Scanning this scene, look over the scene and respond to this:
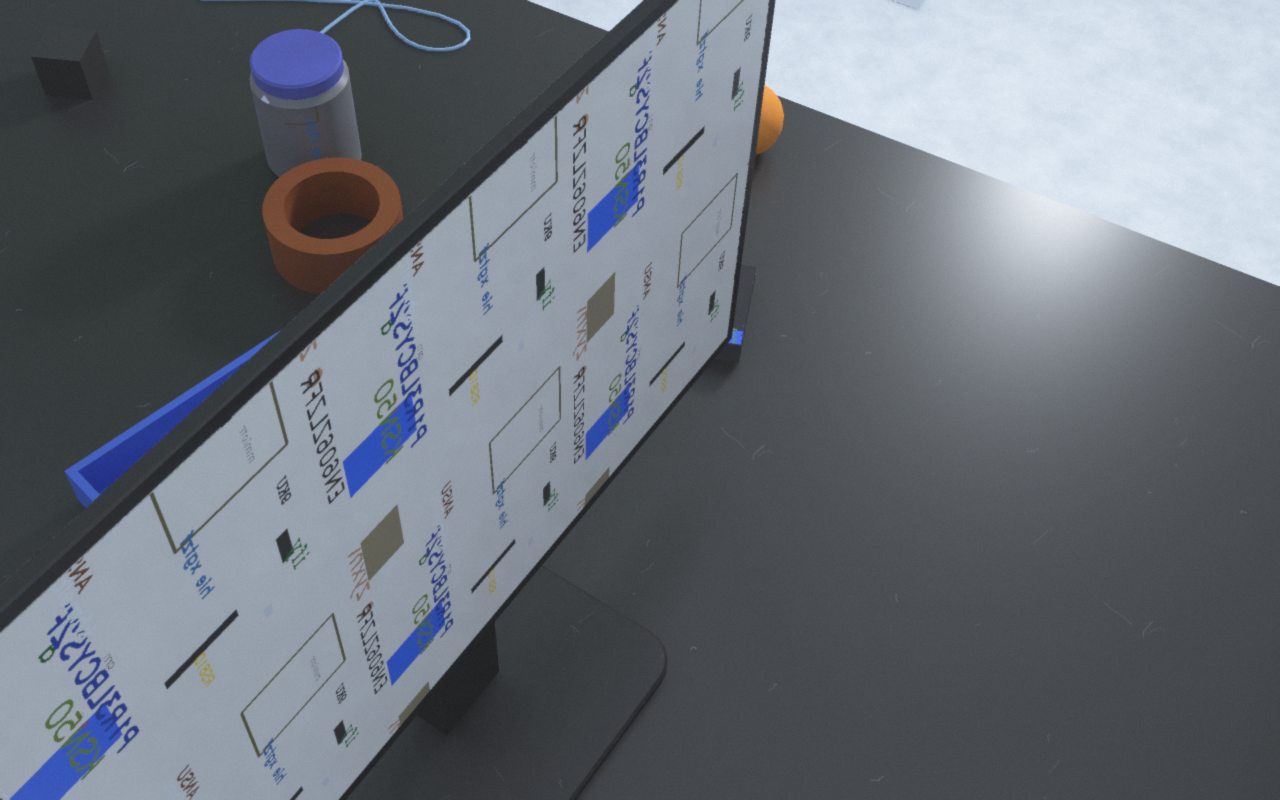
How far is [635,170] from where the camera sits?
0.743 metres

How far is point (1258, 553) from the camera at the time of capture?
1.052 metres

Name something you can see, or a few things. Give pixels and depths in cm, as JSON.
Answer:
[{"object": "jar", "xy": [303, 100], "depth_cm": 116.4}]

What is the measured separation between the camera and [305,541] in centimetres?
62.8

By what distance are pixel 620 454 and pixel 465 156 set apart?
44.2 centimetres

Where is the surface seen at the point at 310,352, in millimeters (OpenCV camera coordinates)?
(-126, -18, 560)

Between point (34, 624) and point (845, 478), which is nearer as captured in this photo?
point (34, 624)

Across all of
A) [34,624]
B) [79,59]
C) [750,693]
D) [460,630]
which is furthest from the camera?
[79,59]

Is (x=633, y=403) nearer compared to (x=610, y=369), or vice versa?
(x=610, y=369)

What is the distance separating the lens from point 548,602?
99.6cm

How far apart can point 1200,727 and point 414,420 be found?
0.598 meters

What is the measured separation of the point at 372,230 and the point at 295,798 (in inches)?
20.67

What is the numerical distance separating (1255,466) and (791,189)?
43.6cm

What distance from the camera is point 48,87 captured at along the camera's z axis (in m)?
1.296

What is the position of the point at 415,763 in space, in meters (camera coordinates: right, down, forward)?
(-0.141, 0.229, 0.923)

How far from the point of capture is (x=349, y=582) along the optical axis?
0.684m

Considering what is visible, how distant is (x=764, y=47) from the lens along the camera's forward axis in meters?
0.817

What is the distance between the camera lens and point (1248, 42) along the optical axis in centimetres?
273.2
